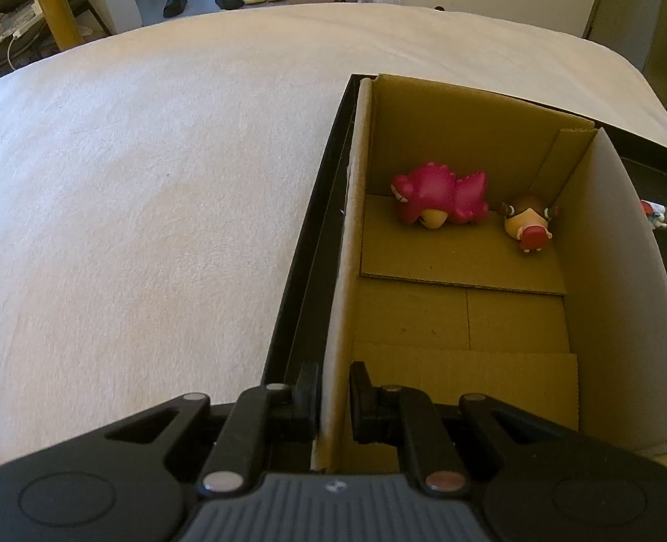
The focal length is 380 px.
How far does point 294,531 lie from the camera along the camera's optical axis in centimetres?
4.6

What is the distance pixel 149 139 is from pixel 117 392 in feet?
0.777

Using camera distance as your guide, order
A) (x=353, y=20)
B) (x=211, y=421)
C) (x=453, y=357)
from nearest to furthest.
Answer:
(x=211, y=421) < (x=453, y=357) < (x=353, y=20)

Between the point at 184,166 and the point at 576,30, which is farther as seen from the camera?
the point at 576,30

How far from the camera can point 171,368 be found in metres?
0.204

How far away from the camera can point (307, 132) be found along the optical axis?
304 millimetres

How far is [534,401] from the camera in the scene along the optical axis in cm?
17.6

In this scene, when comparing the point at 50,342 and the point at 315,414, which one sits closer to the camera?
the point at 315,414

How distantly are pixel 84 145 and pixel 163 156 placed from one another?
12.2cm

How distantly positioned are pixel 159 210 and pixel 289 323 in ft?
0.486

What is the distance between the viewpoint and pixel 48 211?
0.281 meters

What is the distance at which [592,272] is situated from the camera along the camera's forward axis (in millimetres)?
180

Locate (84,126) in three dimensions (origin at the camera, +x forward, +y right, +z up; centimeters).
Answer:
(34.6, -28.6, 16.9)

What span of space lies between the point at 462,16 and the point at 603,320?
47.3 cm

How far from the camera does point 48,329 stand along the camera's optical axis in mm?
219

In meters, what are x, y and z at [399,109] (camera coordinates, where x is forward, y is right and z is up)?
(0.193, 0.036, 0.088)

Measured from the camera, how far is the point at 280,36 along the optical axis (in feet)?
1.327
